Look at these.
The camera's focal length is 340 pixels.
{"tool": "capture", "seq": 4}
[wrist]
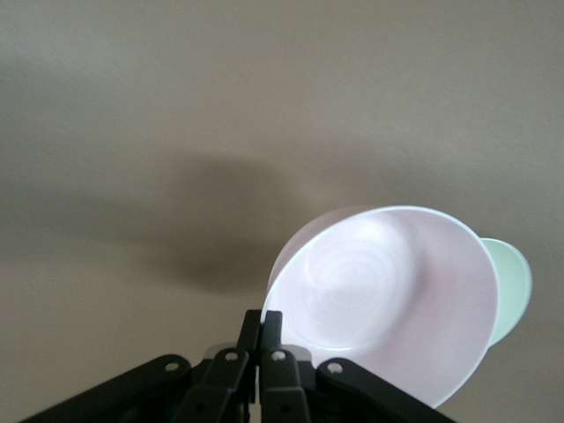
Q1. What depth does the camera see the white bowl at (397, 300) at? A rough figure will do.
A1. 0.22 m

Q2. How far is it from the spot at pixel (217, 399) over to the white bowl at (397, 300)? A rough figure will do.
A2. 0.15 m

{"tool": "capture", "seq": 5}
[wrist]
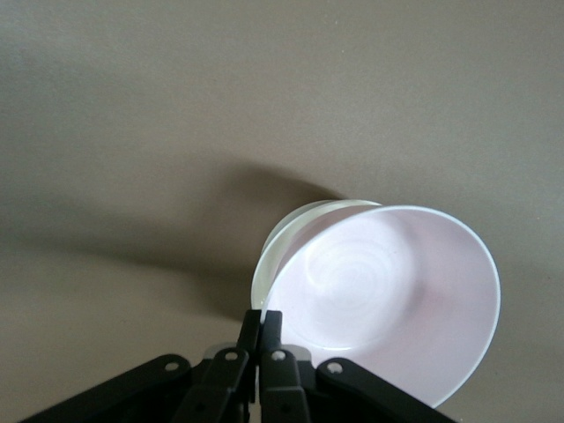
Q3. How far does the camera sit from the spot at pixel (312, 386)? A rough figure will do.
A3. 0.11 m

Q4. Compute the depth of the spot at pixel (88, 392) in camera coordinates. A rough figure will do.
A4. 0.10 m

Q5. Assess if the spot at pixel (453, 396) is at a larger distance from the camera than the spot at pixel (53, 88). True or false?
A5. true

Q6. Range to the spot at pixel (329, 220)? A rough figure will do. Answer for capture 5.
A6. 0.17 m

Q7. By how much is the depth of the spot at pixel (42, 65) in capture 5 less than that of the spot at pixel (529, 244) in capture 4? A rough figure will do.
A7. 0.14 m

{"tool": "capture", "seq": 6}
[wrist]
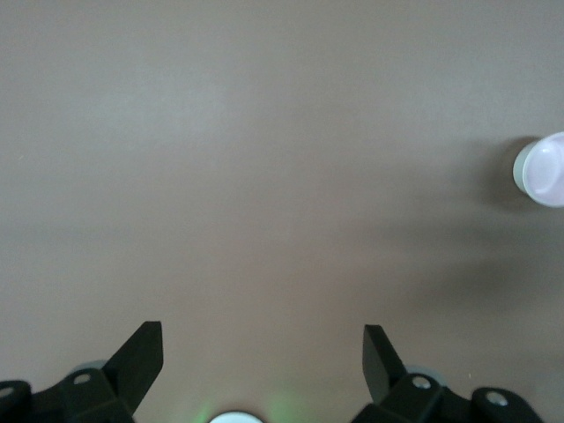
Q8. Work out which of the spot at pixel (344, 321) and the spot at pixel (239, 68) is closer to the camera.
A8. the spot at pixel (239, 68)

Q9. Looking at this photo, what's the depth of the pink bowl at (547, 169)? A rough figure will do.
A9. 0.58 m

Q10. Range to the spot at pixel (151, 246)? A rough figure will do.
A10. 0.64 m

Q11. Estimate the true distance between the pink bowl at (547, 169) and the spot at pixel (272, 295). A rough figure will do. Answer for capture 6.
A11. 0.53 m

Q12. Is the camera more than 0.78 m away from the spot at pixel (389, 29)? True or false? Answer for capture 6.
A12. false

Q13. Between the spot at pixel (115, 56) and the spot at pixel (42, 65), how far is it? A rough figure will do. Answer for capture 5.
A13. 0.04 m

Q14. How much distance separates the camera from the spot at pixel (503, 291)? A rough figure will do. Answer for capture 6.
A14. 0.64 m

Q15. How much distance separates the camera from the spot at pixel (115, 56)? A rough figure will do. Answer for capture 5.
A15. 0.20 m

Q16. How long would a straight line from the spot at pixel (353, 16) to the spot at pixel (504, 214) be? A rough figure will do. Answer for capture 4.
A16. 0.23 m

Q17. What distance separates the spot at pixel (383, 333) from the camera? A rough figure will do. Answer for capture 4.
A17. 0.22 m

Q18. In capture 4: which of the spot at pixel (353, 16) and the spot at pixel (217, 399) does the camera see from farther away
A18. the spot at pixel (353, 16)

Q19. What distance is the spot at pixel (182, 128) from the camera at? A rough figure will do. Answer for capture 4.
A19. 0.26 m

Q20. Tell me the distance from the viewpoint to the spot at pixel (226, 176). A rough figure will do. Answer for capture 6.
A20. 0.61 m

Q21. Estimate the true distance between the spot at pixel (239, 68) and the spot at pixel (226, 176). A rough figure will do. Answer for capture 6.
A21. 0.18 m

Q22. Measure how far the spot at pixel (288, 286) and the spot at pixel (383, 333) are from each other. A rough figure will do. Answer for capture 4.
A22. 0.07 m

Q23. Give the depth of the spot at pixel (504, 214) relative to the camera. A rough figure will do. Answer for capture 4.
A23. 0.32 m

